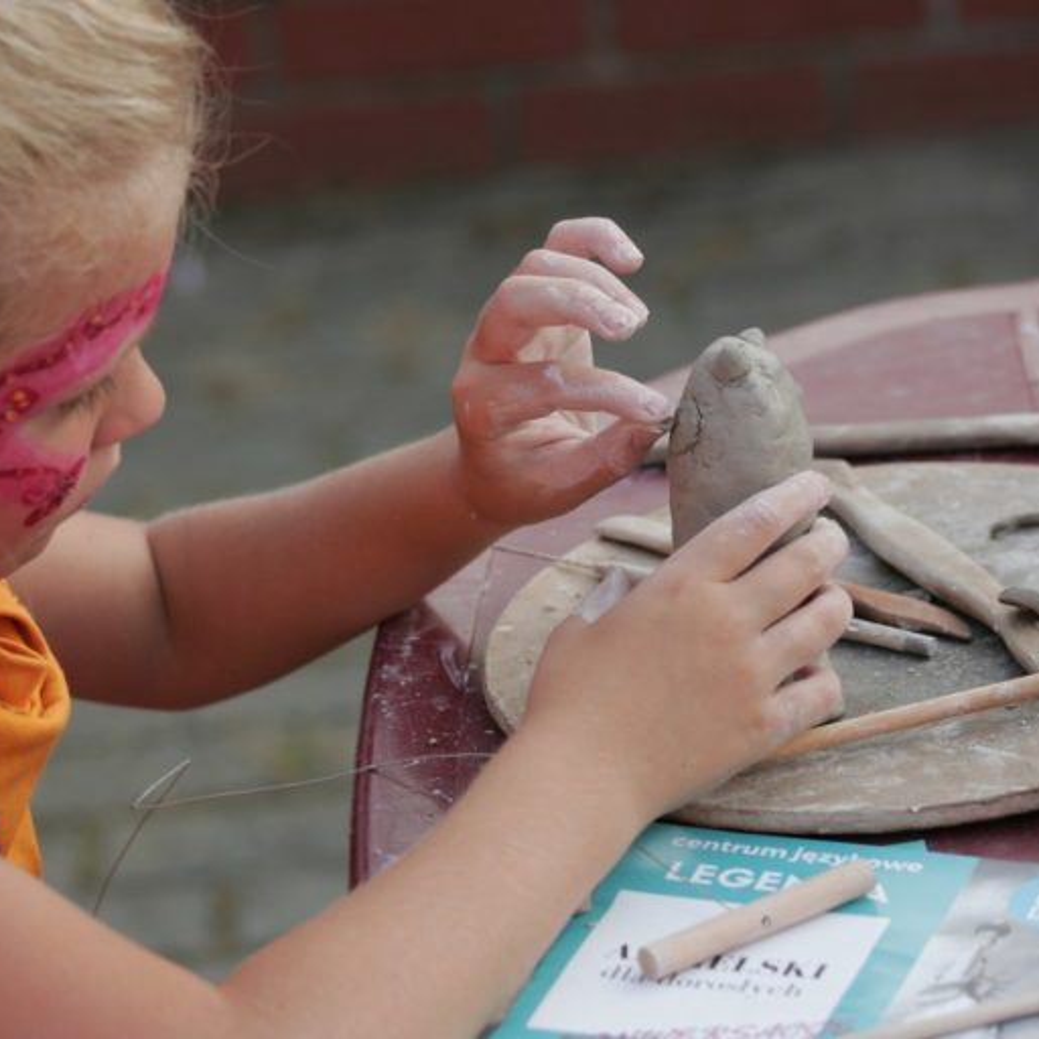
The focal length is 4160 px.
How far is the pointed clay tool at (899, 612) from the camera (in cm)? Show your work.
Edge pixels: (849, 597), (971, 628)
Actual size across the view: about 4.2 cm
Size in the image = sqrt((971 - 849)^2 + (628 - 597)^2) = 126 px
Distance from the camera = focal length * actual size / size in the image = 4160 * 4.2 / 126 = 138.7 cm
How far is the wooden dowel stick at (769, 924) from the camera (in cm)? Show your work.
Edge pixels: (638, 968), (874, 873)
Actual size across the view: about 7.6 cm
Size in the image = sqrt((874 - 638)^2 + (968 - 873)^2) = 254 px
Distance from the camera = focal length * actual size / size in the image = 4160 * 7.6 / 254 = 124.5 cm
